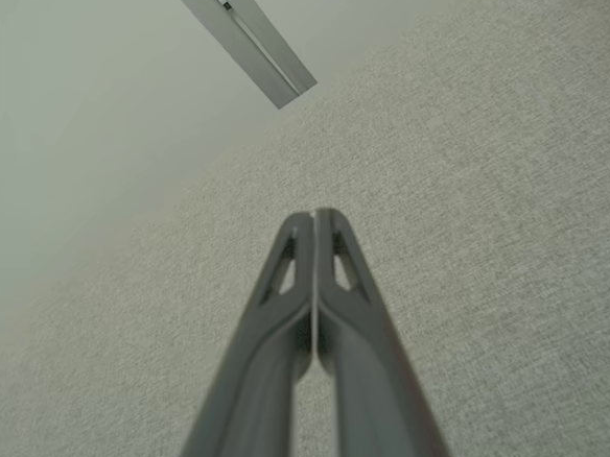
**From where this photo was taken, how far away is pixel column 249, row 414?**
66 millimeters.

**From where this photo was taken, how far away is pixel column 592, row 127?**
221 millimeters.

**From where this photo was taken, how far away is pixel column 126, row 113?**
783 millimeters.

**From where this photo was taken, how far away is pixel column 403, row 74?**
349 millimeters.

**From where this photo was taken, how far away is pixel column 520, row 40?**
291 millimeters.

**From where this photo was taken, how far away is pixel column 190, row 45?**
716 millimeters.

